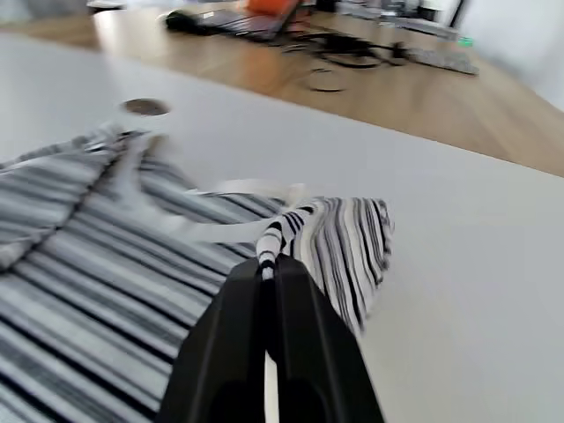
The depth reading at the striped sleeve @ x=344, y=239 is 16cm.
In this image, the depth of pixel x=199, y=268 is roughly 15cm.
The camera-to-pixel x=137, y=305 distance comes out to 14cm.
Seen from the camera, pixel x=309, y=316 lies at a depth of 6cm.
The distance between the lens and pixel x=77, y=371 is 12cm.
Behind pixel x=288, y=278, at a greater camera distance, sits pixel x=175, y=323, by 6cm.
